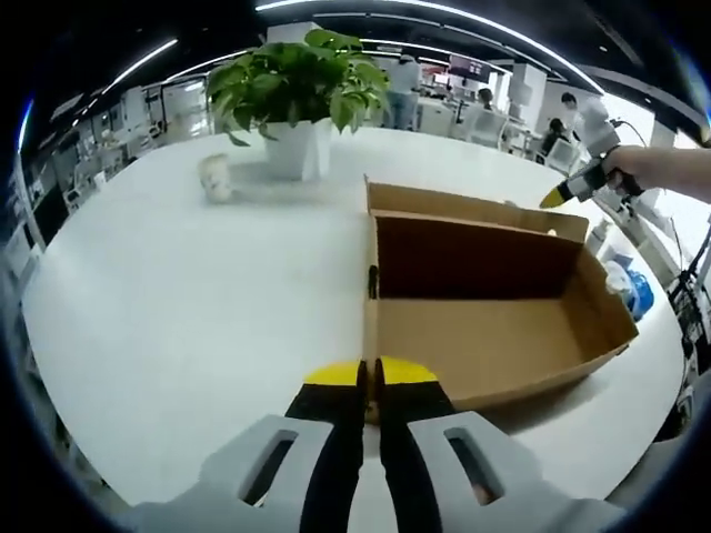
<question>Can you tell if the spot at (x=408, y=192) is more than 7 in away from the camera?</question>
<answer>yes</answer>
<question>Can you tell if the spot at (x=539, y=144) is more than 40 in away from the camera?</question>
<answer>yes</answer>
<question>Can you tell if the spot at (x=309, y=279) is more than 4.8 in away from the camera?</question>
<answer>yes</answer>
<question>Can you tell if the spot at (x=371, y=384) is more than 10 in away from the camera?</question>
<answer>no</answer>
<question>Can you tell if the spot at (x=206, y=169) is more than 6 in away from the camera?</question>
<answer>yes</answer>
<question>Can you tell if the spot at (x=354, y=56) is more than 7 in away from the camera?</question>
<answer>yes</answer>
